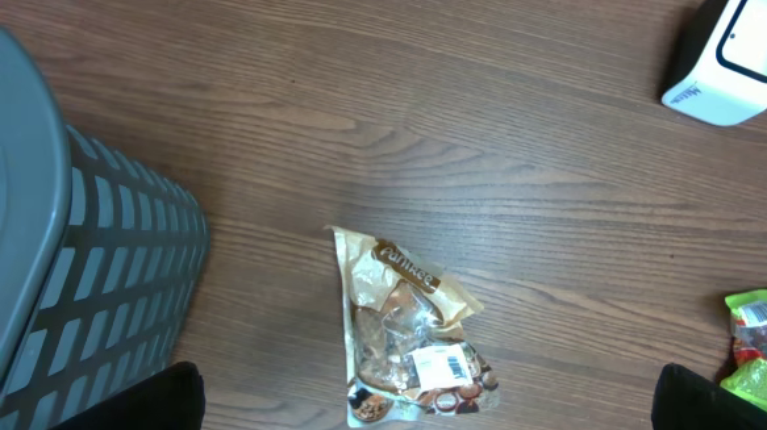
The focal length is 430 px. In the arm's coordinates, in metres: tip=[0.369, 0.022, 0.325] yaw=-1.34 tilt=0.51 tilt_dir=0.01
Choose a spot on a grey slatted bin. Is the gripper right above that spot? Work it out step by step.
Grey slatted bin: pixel (103, 226)
Going straight down, the gripper lands at: (382, 284)
Offset right in the image ≈ -0.144 m
Offset up in the image ≈ 0.042 m
Image right, in the arm's axes = (cos(yaw), sin(yaw)) = (cos(-1.34), sin(-1.34)) = (0.229, -0.973)
Image up, in the arm's axes = (-sin(yaw), cos(yaw)) = (0.973, 0.229)
Move = offset right × image right + offset up × image up = -0.144 × (0.229, -0.973) + 0.042 × (0.973, 0.229) = (0.008, 0.150) m
Target = tip + move = (0.369, 0.022) + (0.008, 0.150) = (0.377, 0.172) m
Length of the move = √(0.008² + 0.150²) = 0.150 m
Lined up (within 0.02 m)? 0.150 ≥ 0.02, so no
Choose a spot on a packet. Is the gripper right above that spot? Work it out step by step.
Packet: pixel (419, 374)
Going straight down, the gripper lands at: (382, 284)
Offset right in the image ≈ 0.033 m
Offset up in the image ≈ -0.081 m
Image right, in the arm's axes = (cos(yaw), sin(yaw)) = (cos(-1.34), sin(-1.34)) = (0.229, -0.973)
Image up, in the arm's axes = (-sin(yaw), cos(yaw)) = (0.973, 0.229)
Move = offset right × image right + offset up × image up = 0.033 × (0.229, -0.973) + (-0.081) × (0.973, 0.229) = (-0.071, -0.051) m
Target = tip + move = (0.369, 0.022) + (-0.071, -0.051) = (0.298, -0.029) m
Length of the move = √((-0.071)² + (-0.051)²) = 0.087 m
Lined up (within 0.02 m)? 0.087 ≥ 0.02, so no
